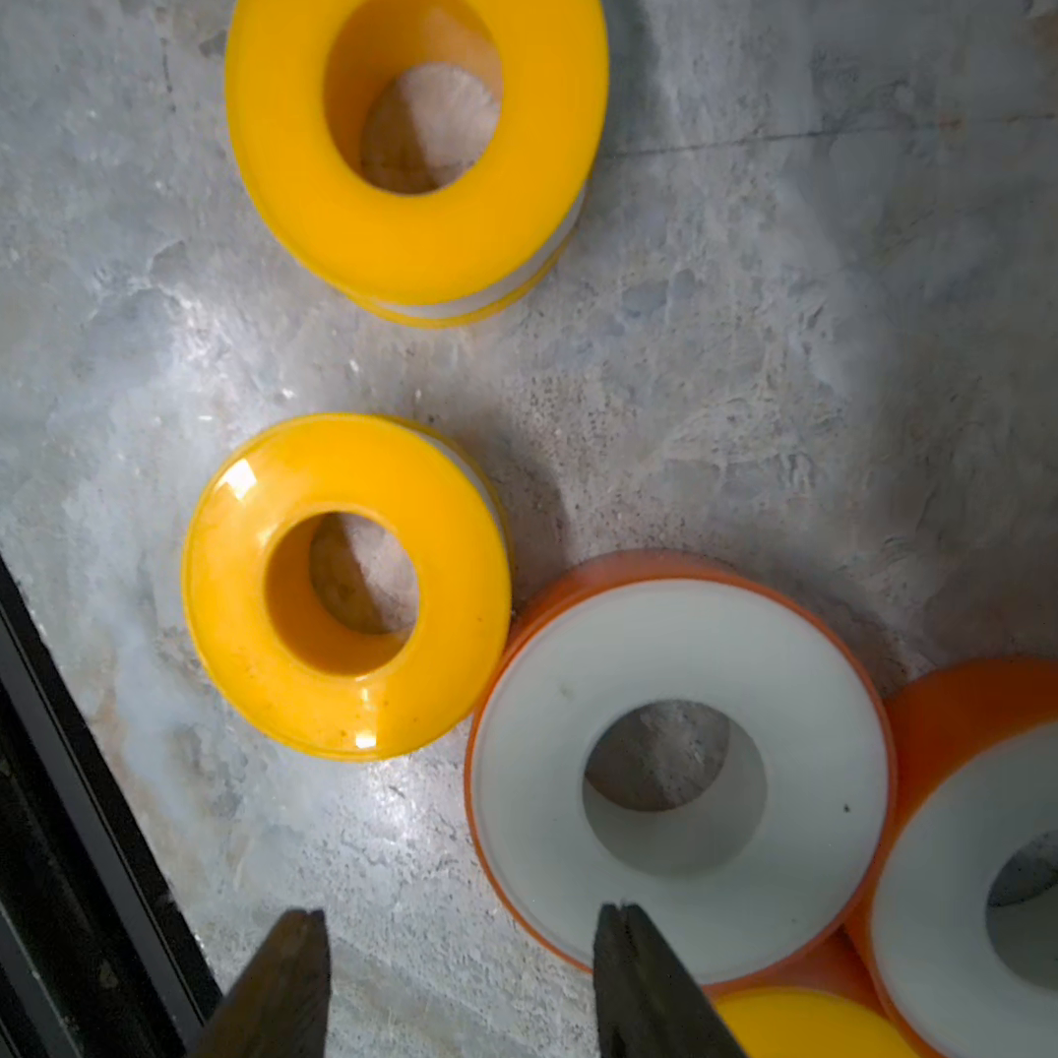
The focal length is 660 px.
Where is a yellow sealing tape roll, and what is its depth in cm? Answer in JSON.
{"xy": [438, 259], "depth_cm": 10.3}
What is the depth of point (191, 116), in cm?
12.4
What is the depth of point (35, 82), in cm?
12.6
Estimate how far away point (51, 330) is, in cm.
13.5
